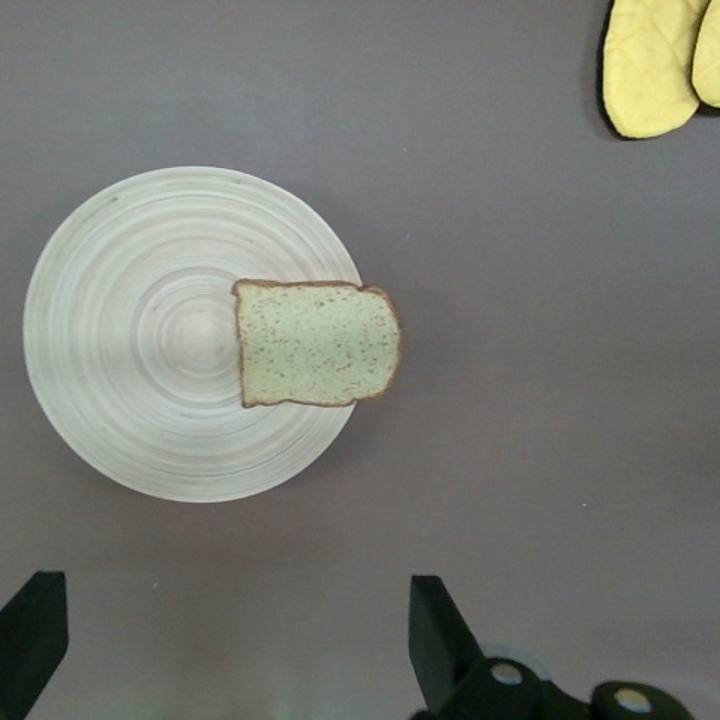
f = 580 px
(1) To get the tool pointing straight at the bread seen at x=321, y=345, which way do I go and by how much?
1: 4.7 cm right; 5.0 cm down
2: 4.7 cm left; 5.0 cm up
3: 4.7 cm right; 5.0 cm up
4: 4.7 cm left; 5.0 cm down
Solution: 3
(2) How much should the claw move across and up or down to aim at the plate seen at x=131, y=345?
1: 12.3 cm right; 4.9 cm up
2: 12.3 cm left; 4.9 cm up
3: 12.3 cm right; 4.9 cm down
4: 12.3 cm left; 4.9 cm down
Solution: 2
(3) How far away along the pointing direction is the bread seen at x=321, y=345 from the gripper fingertips?
1: 19.0 cm
2: 34.1 cm
3: 61.3 cm
Solution: 2
